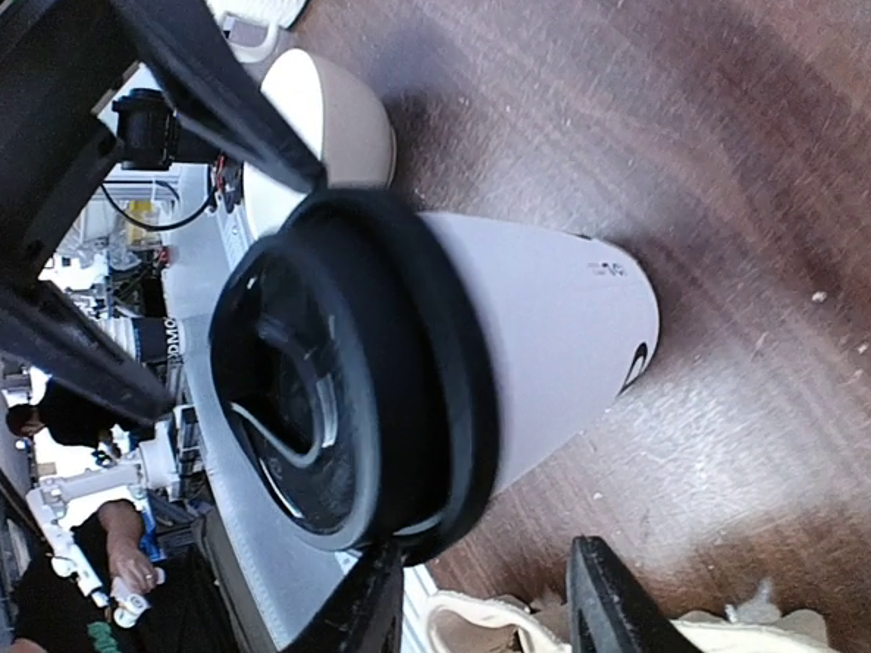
In this picture, the black lid is left of the gripper or right? -> Left!
In image space from the wrist cam, does the gripper go up or down toward the black lid? -> Go up.
The black lid — how far ahead of the fingertips along the approach axis? -> Looks like 7 mm.
